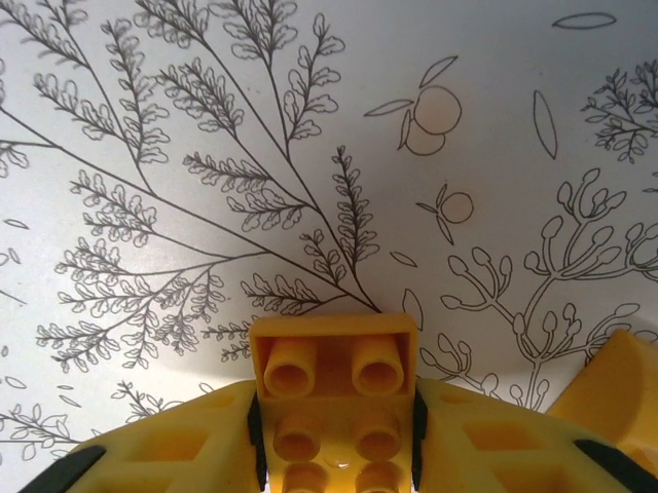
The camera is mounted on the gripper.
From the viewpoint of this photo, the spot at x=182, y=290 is 9.3 cm away.
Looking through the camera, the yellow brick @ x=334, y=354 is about 8.3 cm away.
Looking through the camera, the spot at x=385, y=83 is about 7.6 cm away.
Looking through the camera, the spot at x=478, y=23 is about 7.3 cm away.
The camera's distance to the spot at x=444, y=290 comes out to 9.2 cm.
